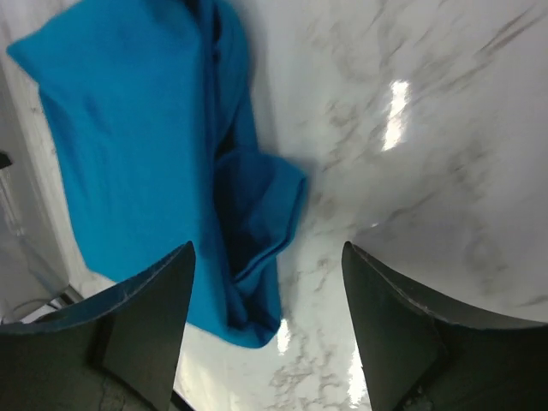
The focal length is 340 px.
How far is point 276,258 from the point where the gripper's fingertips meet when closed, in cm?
3.9

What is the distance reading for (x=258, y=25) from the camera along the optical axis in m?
0.146

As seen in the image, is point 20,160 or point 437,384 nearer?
point 437,384

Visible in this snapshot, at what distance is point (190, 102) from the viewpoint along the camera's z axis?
149 mm

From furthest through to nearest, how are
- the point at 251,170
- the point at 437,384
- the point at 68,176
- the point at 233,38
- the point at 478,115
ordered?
the point at 68,176, the point at 251,170, the point at 233,38, the point at 478,115, the point at 437,384

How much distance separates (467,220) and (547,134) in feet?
0.114

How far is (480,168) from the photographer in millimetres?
108

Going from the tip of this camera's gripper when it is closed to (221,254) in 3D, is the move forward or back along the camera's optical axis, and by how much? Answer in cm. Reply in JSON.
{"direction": "forward", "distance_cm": 2.2}

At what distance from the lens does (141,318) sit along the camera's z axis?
0.088 m

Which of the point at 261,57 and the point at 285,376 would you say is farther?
the point at 285,376

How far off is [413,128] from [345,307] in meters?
0.092

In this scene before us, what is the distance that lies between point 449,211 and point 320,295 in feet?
0.264

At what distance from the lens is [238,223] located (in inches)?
7.01

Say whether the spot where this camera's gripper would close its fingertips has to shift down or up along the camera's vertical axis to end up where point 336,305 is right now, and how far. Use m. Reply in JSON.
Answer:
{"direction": "down", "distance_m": 0.029}

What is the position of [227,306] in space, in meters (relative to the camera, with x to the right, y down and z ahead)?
(-0.024, 0.054, 0.178)

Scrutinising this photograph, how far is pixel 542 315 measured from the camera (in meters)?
0.110

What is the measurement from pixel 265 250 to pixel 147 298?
81mm

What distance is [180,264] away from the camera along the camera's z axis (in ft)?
0.410

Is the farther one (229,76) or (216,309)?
(216,309)

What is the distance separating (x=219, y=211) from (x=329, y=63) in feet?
0.303

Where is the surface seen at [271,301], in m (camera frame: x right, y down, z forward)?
(0.000, 0.055, 0.192)

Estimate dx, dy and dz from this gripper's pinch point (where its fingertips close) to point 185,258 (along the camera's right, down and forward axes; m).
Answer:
(-0.032, 0.000, -0.017)

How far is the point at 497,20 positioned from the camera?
9.3 centimetres

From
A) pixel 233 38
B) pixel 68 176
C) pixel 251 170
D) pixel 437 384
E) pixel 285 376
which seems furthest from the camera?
pixel 68 176

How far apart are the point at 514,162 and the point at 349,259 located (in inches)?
2.58

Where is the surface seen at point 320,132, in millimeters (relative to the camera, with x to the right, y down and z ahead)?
(21, -31, 143)

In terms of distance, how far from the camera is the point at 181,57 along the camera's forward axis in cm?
14.5
